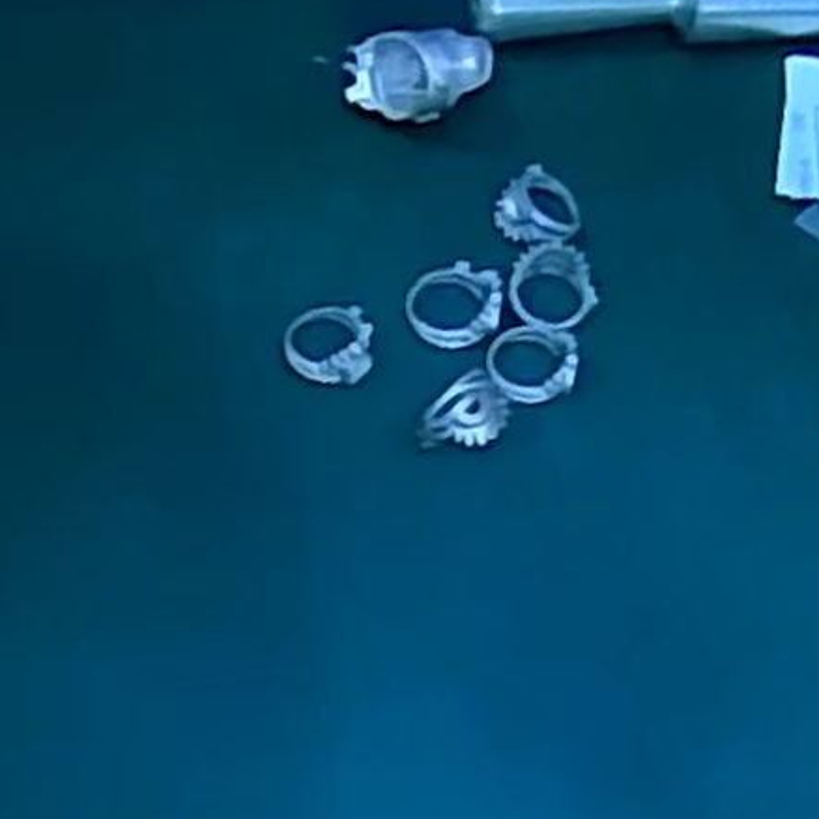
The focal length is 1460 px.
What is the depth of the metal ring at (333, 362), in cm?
35.4
